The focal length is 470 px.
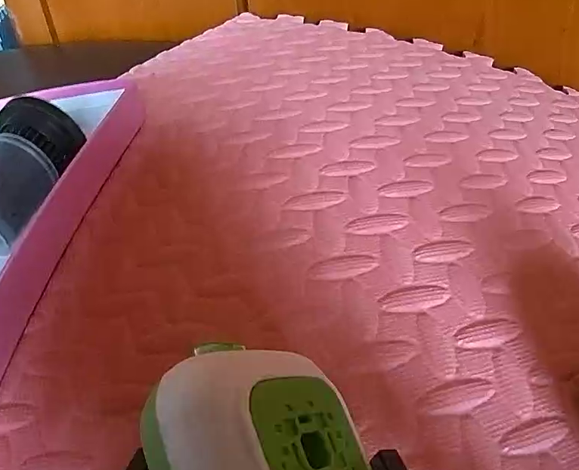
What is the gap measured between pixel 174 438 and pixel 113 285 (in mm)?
110

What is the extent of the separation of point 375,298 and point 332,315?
0.02 m

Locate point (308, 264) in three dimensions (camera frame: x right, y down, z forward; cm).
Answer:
(0.7, 1.2, 18.6)

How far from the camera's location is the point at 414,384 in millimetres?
145

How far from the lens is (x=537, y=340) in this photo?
0.514 feet

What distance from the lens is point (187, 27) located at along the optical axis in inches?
20.34

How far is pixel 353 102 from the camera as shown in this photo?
28.9 cm

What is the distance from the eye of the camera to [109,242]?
199 millimetres

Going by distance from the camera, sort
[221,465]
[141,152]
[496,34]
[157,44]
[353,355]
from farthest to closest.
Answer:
[157,44] > [496,34] > [141,152] > [353,355] > [221,465]

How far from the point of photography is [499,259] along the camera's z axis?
0.614 ft

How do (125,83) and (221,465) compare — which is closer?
(221,465)

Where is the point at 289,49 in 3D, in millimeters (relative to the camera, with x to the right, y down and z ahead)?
(2, -154, 363)

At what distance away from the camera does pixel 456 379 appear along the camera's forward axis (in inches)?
5.75

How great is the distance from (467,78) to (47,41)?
0.66m

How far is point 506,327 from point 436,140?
0.13 m

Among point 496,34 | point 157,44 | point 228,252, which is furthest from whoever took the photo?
point 157,44

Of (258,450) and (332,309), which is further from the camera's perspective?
(332,309)

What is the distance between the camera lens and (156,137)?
10.48 inches

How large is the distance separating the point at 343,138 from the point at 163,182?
100mm

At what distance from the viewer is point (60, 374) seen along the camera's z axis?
0.491 ft

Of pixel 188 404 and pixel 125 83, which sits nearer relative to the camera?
pixel 188 404

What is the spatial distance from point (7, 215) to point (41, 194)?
0.062 ft

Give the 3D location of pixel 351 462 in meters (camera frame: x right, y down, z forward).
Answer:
(0.014, 0.049, 0.093)
